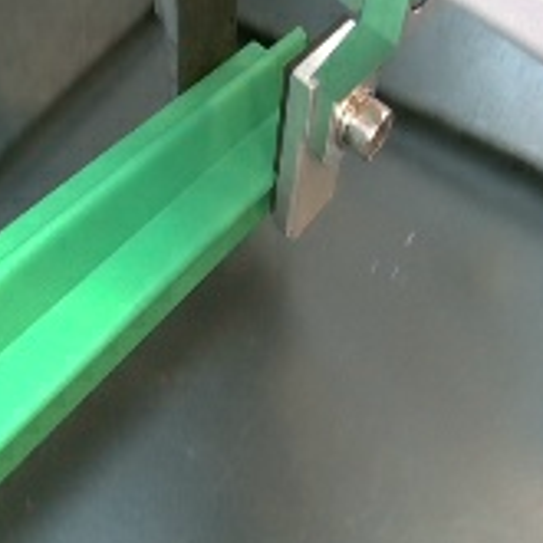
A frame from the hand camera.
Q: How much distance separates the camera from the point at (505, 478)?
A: About 148 millimetres.
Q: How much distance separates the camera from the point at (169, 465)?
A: About 136 millimetres.
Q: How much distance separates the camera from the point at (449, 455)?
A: About 149 millimetres.
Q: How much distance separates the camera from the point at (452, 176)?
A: About 204 millimetres.
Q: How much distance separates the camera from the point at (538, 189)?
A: About 202 millimetres.
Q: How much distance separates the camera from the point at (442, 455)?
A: About 148 millimetres.
